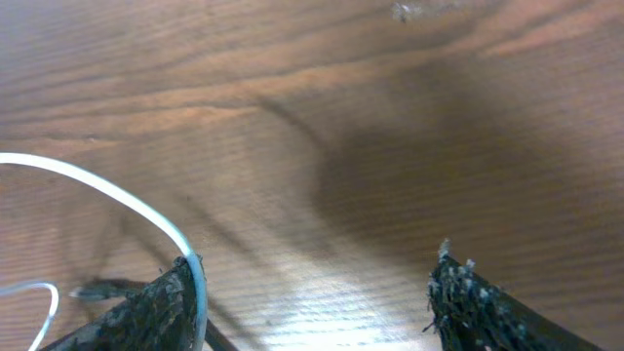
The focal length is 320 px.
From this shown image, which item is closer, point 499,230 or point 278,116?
point 499,230

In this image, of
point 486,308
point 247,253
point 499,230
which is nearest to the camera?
point 486,308

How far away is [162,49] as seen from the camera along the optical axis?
0.770 ft

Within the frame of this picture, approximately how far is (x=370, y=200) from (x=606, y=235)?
0.117 m

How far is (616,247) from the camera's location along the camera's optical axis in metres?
0.154

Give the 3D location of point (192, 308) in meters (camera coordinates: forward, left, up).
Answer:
(0.087, 0.032, -0.037)

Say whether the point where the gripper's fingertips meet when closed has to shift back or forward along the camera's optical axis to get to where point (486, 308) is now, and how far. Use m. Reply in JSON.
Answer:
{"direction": "back", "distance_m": 0.029}

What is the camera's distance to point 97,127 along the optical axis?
23.1 centimetres

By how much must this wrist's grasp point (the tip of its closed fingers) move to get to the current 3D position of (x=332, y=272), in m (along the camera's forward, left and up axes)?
(0.082, -0.014, -0.020)

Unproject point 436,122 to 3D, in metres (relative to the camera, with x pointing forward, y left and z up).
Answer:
(0.184, -0.074, 0.030)

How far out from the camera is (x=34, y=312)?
8.16 inches

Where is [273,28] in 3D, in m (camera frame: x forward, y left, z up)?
(0.220, 0.025, 0.101)

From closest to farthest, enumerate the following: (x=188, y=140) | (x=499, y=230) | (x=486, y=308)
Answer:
(x=486, y=308), (x=499, y=230), (x=188, y=140)

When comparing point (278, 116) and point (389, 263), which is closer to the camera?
point (389, 263)

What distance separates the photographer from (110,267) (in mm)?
204

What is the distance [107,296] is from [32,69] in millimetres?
198

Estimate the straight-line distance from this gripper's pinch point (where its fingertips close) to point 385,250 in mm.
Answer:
91

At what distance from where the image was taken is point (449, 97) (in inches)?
7.33

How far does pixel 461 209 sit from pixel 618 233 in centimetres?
7.3

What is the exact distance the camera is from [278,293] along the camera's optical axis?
0.592 ft

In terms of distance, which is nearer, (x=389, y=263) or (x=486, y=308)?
(x=486, y=308)

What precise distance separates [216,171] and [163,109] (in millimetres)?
64

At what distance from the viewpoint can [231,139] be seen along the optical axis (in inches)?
8.16

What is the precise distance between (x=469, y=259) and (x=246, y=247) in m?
0.125

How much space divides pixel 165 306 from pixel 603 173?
8.21 inches

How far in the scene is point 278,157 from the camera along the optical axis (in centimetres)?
19.8

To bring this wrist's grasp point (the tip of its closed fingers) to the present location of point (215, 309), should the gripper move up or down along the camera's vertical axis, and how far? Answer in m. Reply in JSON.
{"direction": "down", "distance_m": 0.045}
